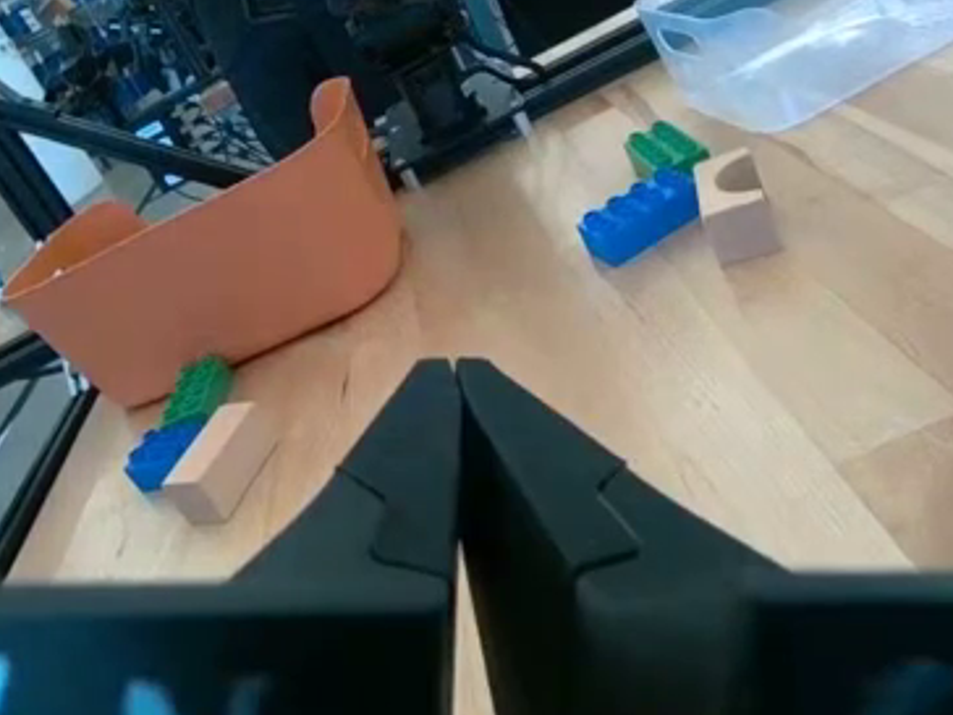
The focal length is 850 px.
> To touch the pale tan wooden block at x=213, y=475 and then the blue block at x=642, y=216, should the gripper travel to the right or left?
Right
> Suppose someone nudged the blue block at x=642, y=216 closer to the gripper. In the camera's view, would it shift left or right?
Left
